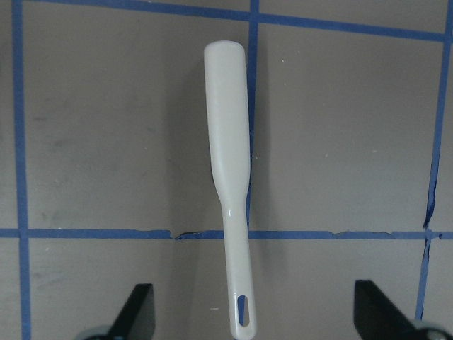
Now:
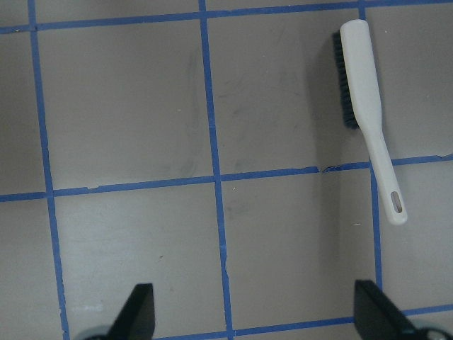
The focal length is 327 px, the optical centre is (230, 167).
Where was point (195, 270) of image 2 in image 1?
out of view
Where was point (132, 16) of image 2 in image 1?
out of view
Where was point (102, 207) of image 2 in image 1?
out of view
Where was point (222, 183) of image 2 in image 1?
[30, 240]
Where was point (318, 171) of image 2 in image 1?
[170, 236]
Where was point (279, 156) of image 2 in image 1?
[117, 211]
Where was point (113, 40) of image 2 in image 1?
out of view
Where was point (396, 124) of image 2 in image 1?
[282, 185]
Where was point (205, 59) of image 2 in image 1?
[16, 62]
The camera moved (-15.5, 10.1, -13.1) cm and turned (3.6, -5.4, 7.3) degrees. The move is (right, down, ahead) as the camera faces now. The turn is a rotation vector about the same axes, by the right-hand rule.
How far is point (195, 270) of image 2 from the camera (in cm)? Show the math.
Same point in image 1: out of view, so can't triangulate
Estimated depth: about 49.5 cm
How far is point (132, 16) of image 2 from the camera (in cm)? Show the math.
Same point in image 1: out of view, so can't triangulate
Estimated depth: about 47.1 cm
